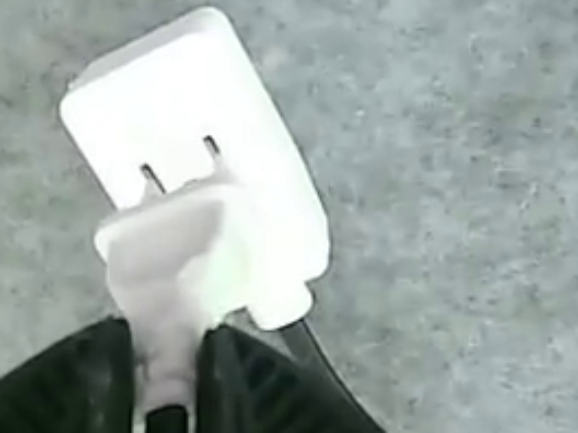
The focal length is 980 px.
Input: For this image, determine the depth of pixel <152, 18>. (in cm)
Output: 17.2 cm
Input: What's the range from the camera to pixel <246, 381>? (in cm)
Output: 12.0 cm
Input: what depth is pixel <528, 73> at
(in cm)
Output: 17.4 cm
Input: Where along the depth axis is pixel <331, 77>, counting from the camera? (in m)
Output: 0.176 m
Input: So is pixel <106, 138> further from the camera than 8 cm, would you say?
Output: yep
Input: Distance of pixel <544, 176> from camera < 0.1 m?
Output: nope
